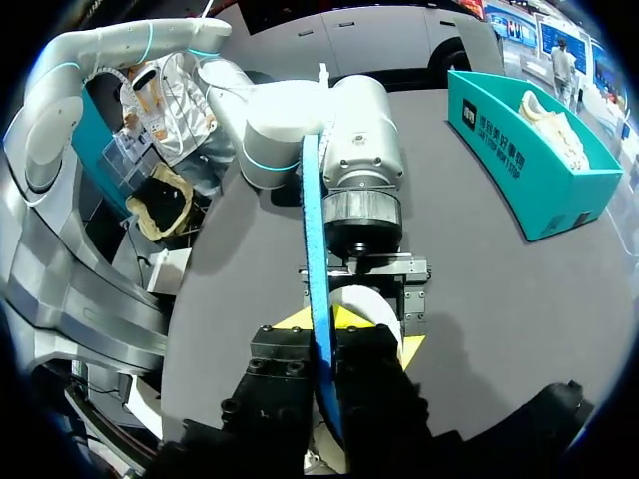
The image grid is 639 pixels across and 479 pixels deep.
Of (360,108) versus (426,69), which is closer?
(360,108)

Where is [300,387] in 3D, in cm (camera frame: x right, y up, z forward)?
(-0.8, -5.5, 5.9)

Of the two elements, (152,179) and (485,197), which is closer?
(485,197)

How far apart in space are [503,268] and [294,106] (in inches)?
13.49

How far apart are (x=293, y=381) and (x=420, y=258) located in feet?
0.525

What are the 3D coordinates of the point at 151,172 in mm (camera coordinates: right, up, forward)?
(-1595, 534, 1420)

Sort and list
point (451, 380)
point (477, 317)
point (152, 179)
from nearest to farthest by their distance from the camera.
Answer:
1. point (451, 380)
2. point (477, 317)
3. point (152, 179)

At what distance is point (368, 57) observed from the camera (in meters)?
1.647

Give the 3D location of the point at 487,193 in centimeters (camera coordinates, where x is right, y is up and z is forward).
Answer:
(27.6, 6.2, 27.5)

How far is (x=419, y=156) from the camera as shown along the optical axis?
370 mm

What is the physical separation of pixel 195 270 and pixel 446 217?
0.454m

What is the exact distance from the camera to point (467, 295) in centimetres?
20.5

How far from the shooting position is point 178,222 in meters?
1.403

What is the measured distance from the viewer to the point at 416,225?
0.285 m

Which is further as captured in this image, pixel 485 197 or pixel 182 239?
pixel 182 239

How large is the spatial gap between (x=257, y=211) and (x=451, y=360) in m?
0.401

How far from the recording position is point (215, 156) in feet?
3.340

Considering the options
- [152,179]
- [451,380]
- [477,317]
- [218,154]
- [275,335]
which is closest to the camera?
[275,335]

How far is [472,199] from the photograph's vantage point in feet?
0.915

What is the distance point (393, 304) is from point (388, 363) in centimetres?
17.6

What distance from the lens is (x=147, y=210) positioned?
143.5 centimetres

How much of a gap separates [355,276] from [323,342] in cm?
11.1

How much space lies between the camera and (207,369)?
0.232 m
